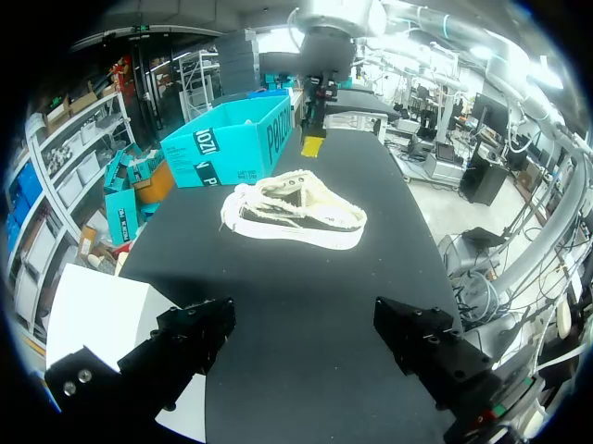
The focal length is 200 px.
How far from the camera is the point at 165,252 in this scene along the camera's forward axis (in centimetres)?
33.0

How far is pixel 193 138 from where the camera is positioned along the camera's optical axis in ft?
1.216

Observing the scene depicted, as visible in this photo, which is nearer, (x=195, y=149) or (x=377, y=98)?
(x=195, y=149)

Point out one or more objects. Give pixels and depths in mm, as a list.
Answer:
- shoe (296, 214): 288 mm
- shoebox (221, 147): 392 mm

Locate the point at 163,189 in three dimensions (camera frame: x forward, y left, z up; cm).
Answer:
(129.2, 114.6, 32.6)

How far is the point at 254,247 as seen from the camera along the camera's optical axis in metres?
0.339

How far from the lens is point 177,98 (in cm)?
242.8

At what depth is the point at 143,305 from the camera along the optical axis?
0.119 meters

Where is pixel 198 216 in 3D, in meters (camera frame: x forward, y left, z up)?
(0.397, 0.234, 0.027)

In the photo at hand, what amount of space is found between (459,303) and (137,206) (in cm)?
233.7

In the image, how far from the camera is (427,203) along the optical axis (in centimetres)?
150.7

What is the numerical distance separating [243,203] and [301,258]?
135mm

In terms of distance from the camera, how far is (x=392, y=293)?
269 mm

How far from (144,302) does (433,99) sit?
3.656 meters

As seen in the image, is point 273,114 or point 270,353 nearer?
point 270,353

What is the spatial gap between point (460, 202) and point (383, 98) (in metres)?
2.760

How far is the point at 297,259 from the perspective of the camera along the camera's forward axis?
0.319 meters

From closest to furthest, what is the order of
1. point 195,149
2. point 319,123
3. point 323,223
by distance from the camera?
point 319,123, point 323,223, point 195,149
